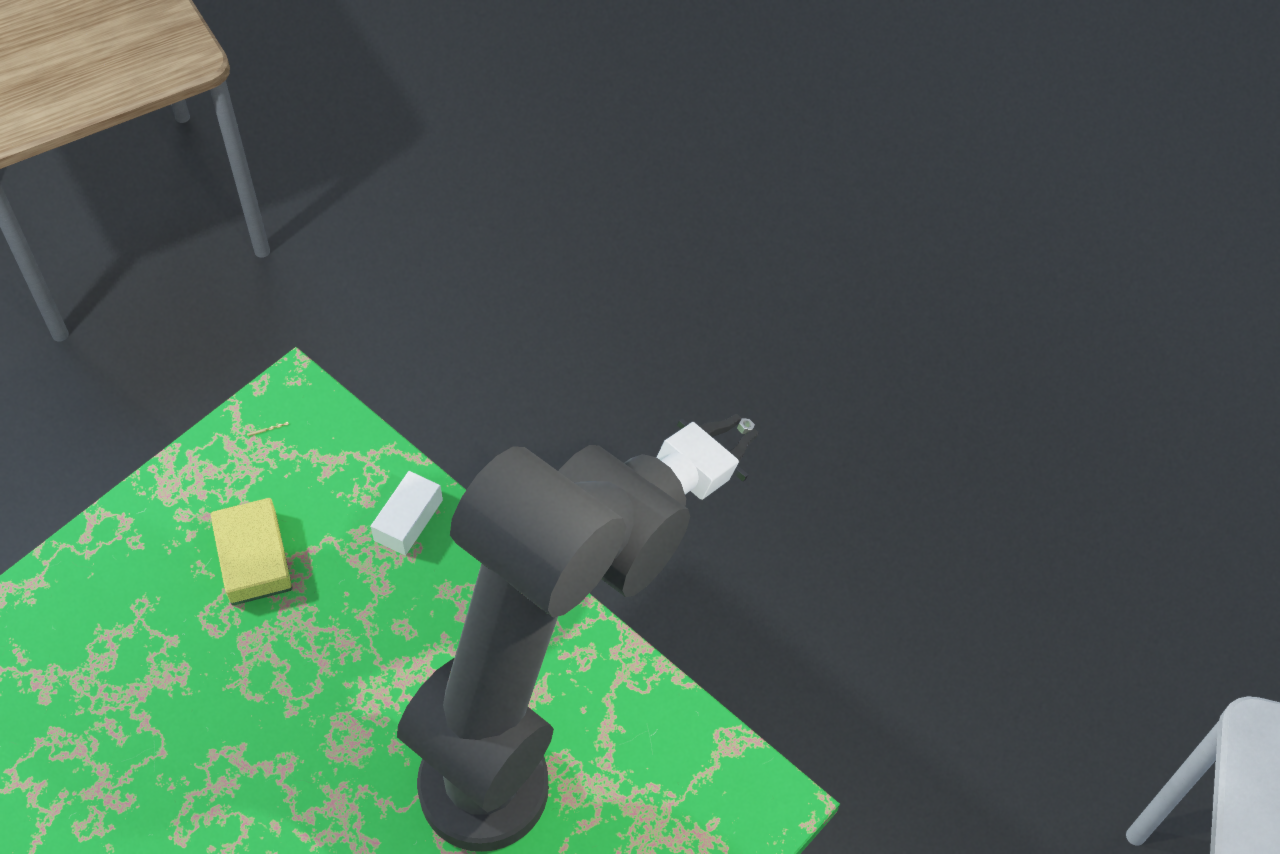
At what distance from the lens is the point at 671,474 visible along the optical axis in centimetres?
163.0

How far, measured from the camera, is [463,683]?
5.015 ft

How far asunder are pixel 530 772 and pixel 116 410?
4.586ft

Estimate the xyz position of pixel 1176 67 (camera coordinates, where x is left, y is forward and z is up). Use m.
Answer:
(-1.081, 3.252, 0.724)

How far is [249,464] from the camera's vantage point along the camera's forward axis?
1967 mm

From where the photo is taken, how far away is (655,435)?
2740 millimetres

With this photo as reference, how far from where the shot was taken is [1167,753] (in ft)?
8.045

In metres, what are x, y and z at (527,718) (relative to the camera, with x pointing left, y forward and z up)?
(0.110, 1.583, -0.286)

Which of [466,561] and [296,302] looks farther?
[296,302]

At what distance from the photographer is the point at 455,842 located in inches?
66.95

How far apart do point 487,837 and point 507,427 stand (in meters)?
1.140

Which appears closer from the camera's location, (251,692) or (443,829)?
(443,829)

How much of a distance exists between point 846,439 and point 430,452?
70.4cm

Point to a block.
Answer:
(406, 513)

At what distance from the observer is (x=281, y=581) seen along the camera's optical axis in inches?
72.84

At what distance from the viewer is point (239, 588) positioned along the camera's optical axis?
1.837 metres

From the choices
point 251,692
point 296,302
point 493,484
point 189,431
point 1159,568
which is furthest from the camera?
point 296,302

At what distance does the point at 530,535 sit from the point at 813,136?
1.908 m
